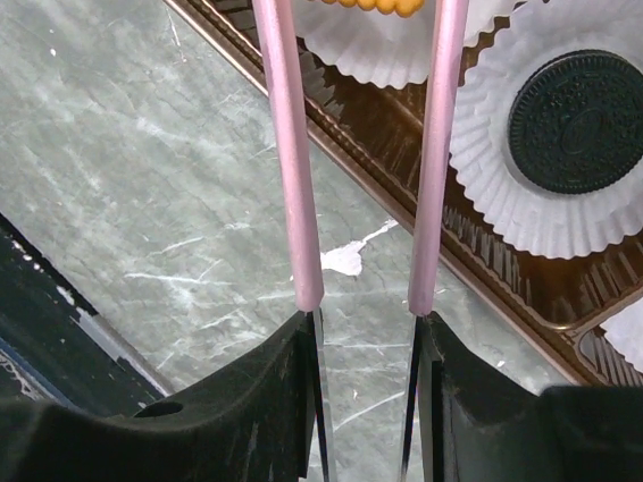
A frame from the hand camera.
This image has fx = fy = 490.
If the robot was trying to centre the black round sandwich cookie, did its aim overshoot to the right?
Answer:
No
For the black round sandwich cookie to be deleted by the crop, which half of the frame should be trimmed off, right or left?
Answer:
Right
